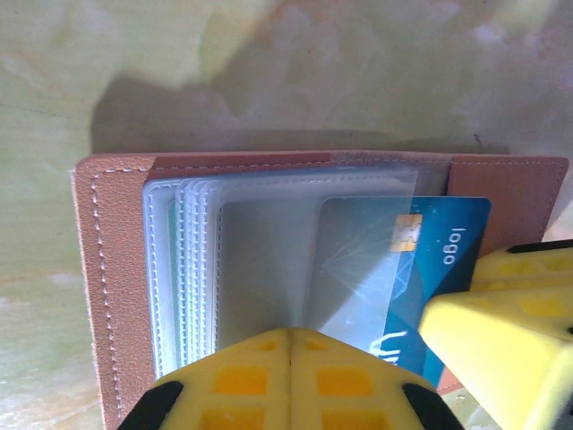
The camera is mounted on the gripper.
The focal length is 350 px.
[request] If you packed items into a bag while scanning the picture left to right, would the blue credit card @ column 432, row 241 go in after the brown leather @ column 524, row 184?
[reply] no
[request] Which piece, right or left, would the brown leather land in if the picture were sliced top to bottom at a point between the brown leather and the blue credit card @ column 432, row 241?
[reply] right
